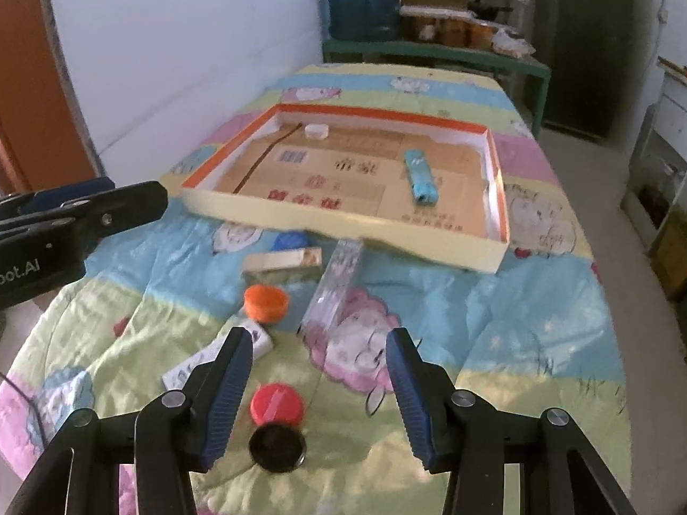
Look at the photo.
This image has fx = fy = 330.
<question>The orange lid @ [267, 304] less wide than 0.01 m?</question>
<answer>no</answer>
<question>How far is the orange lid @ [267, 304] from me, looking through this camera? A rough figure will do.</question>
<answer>0.22 m</answer>
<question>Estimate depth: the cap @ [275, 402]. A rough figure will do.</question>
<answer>0.17 m</answer>
